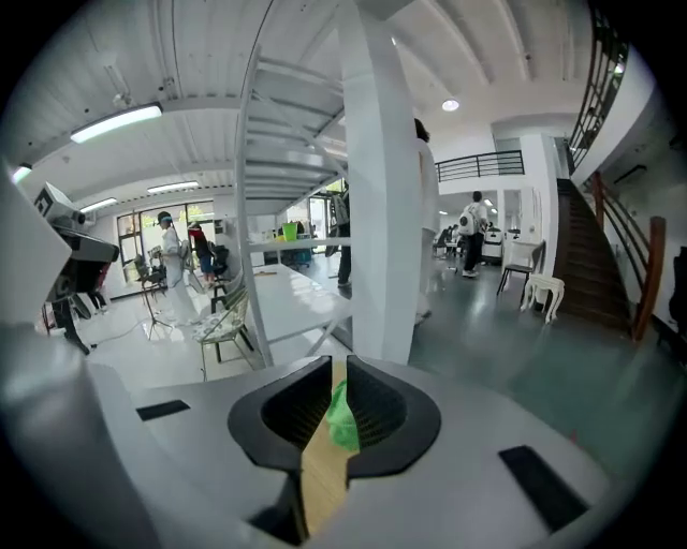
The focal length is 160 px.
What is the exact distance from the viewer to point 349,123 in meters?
0.59

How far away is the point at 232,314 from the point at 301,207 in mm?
4733

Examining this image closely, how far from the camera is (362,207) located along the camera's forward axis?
0.64 m

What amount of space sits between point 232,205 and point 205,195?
82.1cm

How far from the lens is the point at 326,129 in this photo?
0.94 m

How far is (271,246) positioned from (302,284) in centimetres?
85.0

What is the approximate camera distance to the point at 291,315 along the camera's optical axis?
0.87m

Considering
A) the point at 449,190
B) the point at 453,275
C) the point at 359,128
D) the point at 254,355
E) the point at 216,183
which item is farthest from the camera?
the point at 449,190

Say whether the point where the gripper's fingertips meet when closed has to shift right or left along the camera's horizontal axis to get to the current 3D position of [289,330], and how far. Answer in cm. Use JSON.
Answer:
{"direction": "left", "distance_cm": 25.2}

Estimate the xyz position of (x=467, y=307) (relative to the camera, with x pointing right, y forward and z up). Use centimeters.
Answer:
(147.7, 164.6, -41.0)

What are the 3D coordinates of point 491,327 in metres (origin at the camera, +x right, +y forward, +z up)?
(1.432, 1.213, -0.532)

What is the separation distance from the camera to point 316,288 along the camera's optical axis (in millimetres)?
1300

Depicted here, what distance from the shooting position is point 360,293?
0.75 m

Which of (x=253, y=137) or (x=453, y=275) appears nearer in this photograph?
(x=253, y=137)

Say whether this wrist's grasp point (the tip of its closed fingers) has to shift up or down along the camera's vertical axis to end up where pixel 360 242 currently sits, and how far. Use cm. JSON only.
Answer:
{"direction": "up", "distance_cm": 18.4}

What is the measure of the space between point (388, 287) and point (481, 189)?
613.4cm

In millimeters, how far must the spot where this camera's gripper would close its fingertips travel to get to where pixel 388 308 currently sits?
568

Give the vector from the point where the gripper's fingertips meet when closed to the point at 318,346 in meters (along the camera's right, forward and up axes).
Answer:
(-0.126, 0.687, -0.331)

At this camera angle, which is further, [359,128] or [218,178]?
[218,178]

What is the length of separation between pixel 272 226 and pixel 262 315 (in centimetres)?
428.4

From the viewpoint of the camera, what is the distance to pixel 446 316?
1.53 metres

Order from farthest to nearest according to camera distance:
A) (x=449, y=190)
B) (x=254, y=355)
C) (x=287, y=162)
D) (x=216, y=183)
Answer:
(x=449, y=190) > (x=216, y=183) > (x=254, y=355) > (x=287, y=162)

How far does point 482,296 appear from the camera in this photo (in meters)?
1.85

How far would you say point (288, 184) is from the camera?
3.495 feet

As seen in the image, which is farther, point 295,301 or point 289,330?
point 295,301

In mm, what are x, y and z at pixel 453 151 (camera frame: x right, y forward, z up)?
(3809, 4211, 4228)

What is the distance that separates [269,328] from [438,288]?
2.33 m
